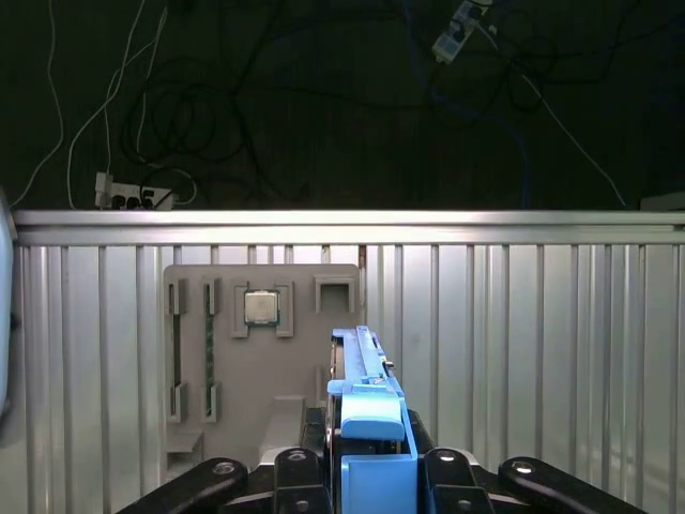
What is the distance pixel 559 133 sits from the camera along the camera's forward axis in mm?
1303

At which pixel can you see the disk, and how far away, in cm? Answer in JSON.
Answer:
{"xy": [366, 375], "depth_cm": 15.3}

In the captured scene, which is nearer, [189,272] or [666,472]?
[189,272]

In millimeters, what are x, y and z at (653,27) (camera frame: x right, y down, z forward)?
(963, -730, 1300)

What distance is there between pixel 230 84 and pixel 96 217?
0.95 meters

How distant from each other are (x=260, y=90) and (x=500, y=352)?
3.581 feet

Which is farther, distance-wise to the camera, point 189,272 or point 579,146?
point 579,146

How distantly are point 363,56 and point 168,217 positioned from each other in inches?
40.65

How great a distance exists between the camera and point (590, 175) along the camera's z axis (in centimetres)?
131.2

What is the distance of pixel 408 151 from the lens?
4.222 ft

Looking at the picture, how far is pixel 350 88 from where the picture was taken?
1.27 metres

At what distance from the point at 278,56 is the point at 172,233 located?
39.47 inches

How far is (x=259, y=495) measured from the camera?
0.328 ft

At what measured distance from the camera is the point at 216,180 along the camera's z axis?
50.05 inches

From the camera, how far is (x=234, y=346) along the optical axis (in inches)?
17.56

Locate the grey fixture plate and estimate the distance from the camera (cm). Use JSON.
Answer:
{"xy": [215, 365], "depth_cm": 44.6}

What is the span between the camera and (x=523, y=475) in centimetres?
10.5

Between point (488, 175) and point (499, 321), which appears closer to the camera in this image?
point (499, 321)

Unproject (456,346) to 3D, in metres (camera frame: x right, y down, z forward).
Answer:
(0.126, 0.093, 0.469)
